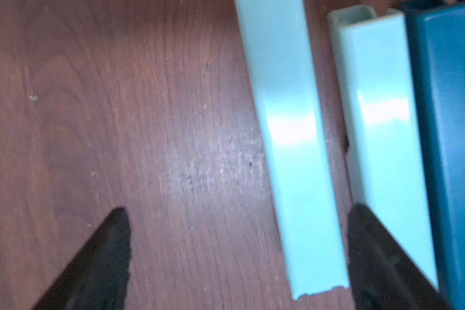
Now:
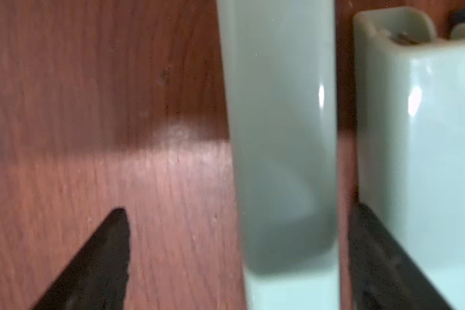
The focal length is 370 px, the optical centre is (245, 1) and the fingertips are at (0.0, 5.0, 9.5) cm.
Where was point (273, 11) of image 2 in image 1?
[268, 14]
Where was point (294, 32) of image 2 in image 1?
[282, 24]
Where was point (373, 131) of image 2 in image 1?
[342, 86]
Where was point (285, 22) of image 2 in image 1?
[276, 19]
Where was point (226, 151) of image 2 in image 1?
[253, 116]
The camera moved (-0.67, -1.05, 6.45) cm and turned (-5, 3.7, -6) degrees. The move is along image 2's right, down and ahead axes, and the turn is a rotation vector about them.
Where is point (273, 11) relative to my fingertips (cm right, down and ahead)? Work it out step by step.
In image 1: (268, 14)
Lens distortion: small
Corrected for the turn = (268, 14) rotated by (5, -3.7, 6) degrees = (244, -17)
Disparity in x = 244 - 273 = -29 px
Pixels from centre = 244 - 245 = -1 px
Depth = (focal length × move right - pixels from centre × move ahead) / disparity = (370 × (-0.67) - (-1) × 6.45) / (-29) = (-247.9 - (-6.45)) / (-29) = -241.45 / (-29) = 8.3 cm
Right of the camera = (x - centre x) × depth / focal length = (273 - 245) × 8.3 / 370 = 0.6 cm
Down from the camera = (y - centre y) × depth / focal length = (11 - 1) × 8.3 / 370 = 0.2 cm
Offset = (right, down, depth) - fingertips = (0.6, 0.2, 8.3) - (0.0, 5.0, 9.5) = (0.6, -4.8, -1.2) cm
Between the fingers? no
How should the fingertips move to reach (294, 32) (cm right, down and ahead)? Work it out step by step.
In image 1: (282, 24)
Lens distortion: small
Corrected for the turn = (282, 24) rotated by (5, -3.7, 6) degrees = (257, -6)
Disparity in y = -6 - 32 = -38 px
Pixels from centre = -6 - 1 = -7 px
Depth = (focal length × move down - pixels from centre × move ahead) / disparity = (370 × (-1.05) - (-7) × 6.45) / (-38) = (-388.5 - (-45.15)) / (-38) = -343.35 / (-38) = 9.0 cm
Right of the camera = (x - centre x) × depth / focal length = (294 - 245) × 9.0 / 370 = 1.2 cm
Down from the camera = (y - centre y) × depth / focal length = (32 - 1) × 9.0 / 370 = 0.8 cm
Offset = (right, down, depth) - fingertips = (1.2, 0.8, 9.0) - (0.0, 5.0, 9.5) = (1.2, -4.2, -0.5) cm
Between the fingers? no
